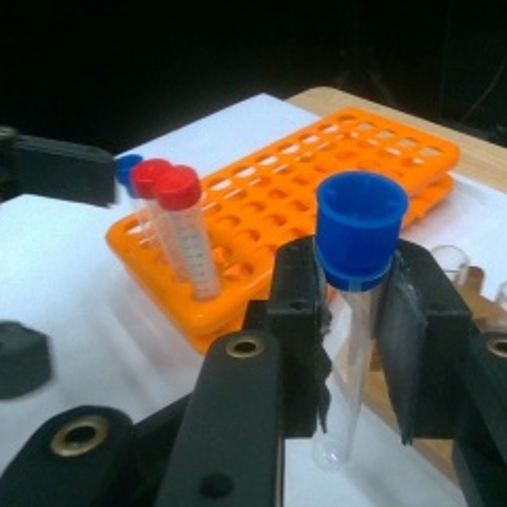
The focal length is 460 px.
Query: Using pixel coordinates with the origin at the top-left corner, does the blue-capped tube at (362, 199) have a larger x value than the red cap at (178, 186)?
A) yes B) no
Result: A
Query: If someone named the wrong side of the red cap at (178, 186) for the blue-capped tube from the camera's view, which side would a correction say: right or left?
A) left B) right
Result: B
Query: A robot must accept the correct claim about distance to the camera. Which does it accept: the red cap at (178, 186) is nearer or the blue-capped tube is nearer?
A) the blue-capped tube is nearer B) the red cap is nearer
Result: A
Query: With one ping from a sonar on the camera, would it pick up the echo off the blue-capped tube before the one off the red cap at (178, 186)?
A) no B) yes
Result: B
